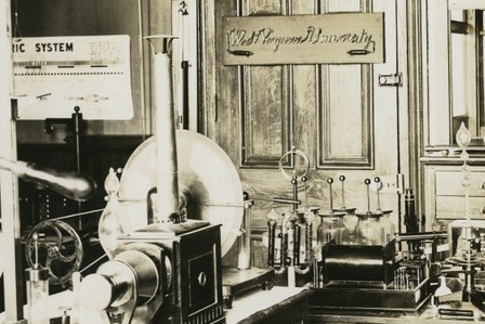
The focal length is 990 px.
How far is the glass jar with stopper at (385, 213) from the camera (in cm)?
417.6
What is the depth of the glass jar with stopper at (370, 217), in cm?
408.6
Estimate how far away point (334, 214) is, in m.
4.162
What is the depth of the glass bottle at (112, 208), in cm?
313.1
